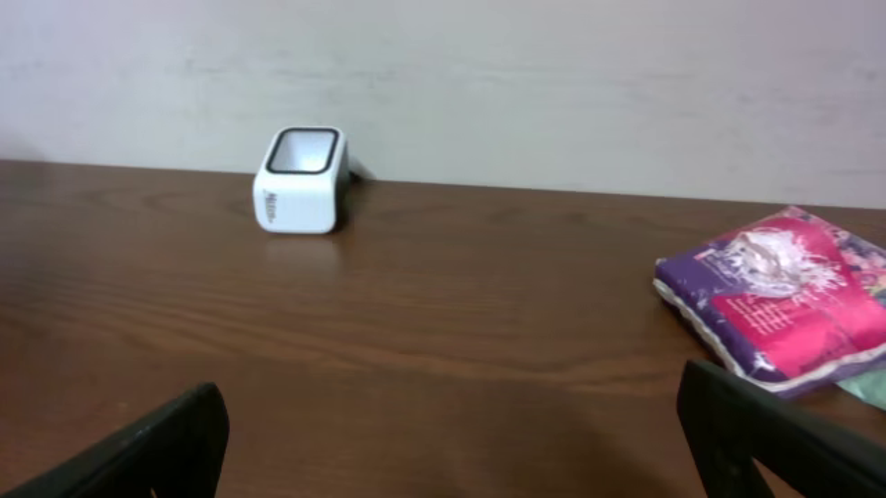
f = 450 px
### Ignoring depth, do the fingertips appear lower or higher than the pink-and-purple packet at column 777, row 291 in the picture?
lower

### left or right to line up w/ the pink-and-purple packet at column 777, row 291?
right

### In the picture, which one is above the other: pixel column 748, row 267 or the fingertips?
pixel column 748, row 267

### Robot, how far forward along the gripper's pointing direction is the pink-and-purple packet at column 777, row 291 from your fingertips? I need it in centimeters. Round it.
19

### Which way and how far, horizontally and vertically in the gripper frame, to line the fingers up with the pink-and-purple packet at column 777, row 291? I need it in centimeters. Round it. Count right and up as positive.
23, -8

